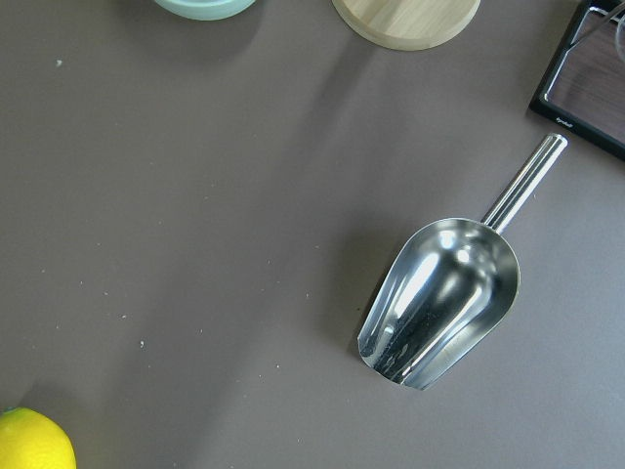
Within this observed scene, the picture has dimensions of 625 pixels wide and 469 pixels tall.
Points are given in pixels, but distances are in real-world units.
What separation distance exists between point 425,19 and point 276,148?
0.183 metres

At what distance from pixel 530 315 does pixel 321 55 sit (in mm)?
299

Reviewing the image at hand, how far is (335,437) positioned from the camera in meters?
0.373

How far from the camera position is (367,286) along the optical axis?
1.285 feet

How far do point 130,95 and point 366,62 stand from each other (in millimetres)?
215

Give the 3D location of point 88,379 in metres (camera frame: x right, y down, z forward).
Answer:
(-0.183, 0.119, 0.367)

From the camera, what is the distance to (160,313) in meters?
0.377

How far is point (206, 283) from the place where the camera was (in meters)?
0.383

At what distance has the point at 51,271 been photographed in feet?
1.233

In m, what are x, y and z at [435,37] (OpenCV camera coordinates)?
(0.112, -0.181, 0.417)

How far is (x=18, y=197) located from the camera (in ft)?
1.253

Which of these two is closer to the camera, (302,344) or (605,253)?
(302,344)

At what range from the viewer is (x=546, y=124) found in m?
0.421

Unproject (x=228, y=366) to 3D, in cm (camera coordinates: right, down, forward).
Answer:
(-7.1, 11.1, 37.5)

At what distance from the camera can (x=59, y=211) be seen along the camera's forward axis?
0.383 m

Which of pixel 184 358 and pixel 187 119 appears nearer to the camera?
pixel 184 358

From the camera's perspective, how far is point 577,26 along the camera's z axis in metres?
0.426

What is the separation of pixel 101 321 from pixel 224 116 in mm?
204

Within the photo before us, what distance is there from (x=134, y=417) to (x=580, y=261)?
0.407 meters

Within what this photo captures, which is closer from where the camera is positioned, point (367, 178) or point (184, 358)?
point (184, 358)

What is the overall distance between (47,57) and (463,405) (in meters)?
0.473
